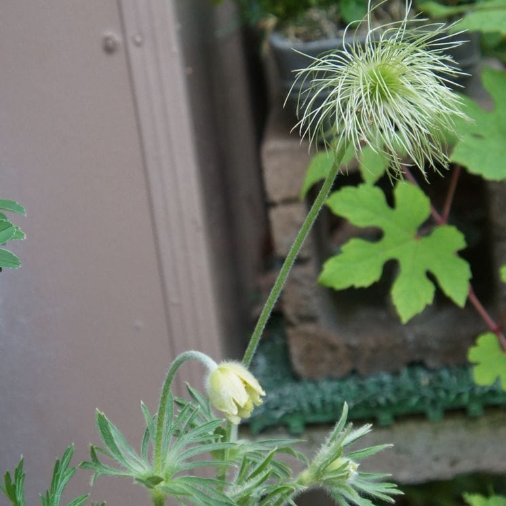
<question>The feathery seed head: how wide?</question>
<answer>around 0.058 meters</answer>
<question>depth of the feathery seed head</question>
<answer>around 0.463 meters</answer>
